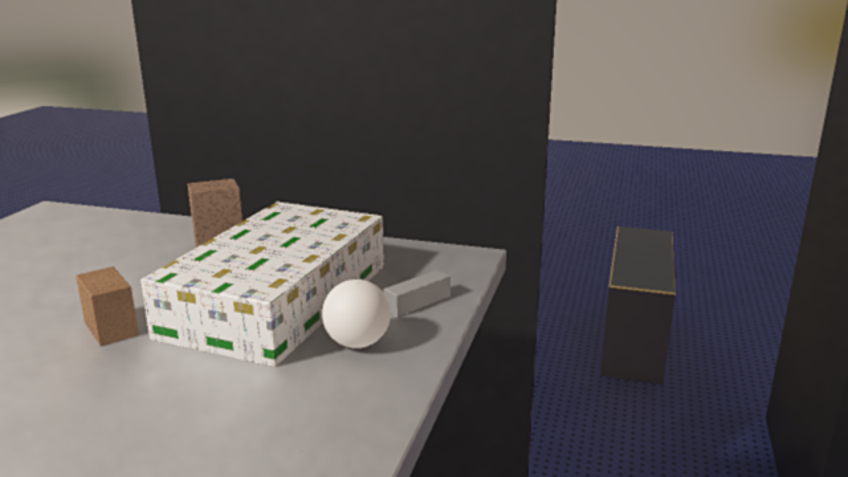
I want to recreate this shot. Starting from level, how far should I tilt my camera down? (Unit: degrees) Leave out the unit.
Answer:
22
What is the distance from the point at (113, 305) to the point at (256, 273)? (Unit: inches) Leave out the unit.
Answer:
6
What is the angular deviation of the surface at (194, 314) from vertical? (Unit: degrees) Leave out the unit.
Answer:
0
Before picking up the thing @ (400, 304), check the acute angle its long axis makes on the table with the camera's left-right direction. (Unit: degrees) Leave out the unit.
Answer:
41
